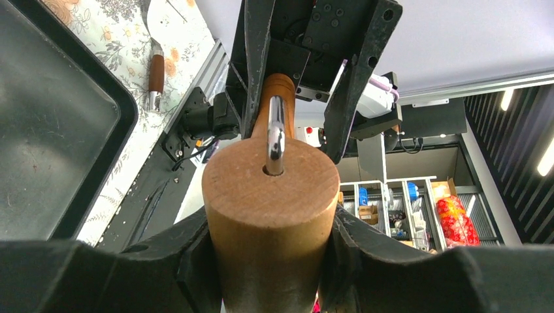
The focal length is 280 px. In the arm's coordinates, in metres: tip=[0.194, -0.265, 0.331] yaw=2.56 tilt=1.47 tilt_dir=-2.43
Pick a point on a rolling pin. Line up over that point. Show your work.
Rolling pin: at (270, 184)
Spot straight below the gripper: left of the image
Gap right in the image ≈ -0.064 m (measured in the arm's xy plane; from this camera angle, the point appears right of the landing spot)
Gap up in the image ≈ -0.017 m
Image right, in the arm's axes = (cos(yaw), sin(yaw)) = (cos(2.56), sin(2.56)) = (-0.836, 0.549)
Image up, in the arm's axes = (-sin(yaw), cos(yaw)) = (-0.549, -0.836)
Move = gap right * image right + gap up * image up = -0.064 * (-0.836, 0.549) + (-0.017) * (-0.549, -0.836) = (0.063, -0.021) m
New position = tip + move = (0.194, -0.265) + (0.063, -0.021) = (0.257, -0.286) m
Distance to move = sqrt(0.063^2 + (-0.021)^2) = 0.066 m
Lined up already (within 0.02 m)? 0.066 >= 0.02, so no
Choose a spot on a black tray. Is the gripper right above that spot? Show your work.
Black tray: at (68, 107)
Spot straight below the gripper: left of the image
Gap right in the image ≈ 0.062 m
Gap up in the image ≈ 0.165 m
Image right, in the arm's axes = (cos(yaw), sin(yaw)) = (cos(2.56), sin(2.56)) = (-0.836, 0.549)
Image up, in the arm's axes = (-sin(yaw), cos(yaw)) = (-0.549, -0.836)
Move = gap right * image right + gap up * image up = 0.062 * (-0.836, 0.549) + 0.165 * (-0.549, -0.836) = (-0.142, -0.104) m
New position = tip + move = (0.194, -0.265) + (-0.142, -0.104) = (0.052, -0.369) m
Distance to move = sqrt((-0.142)^2 + (-0.104)^2) = 0.176 m
Lined up (within 0.02 m)? 0.176 >= 0.02, so no
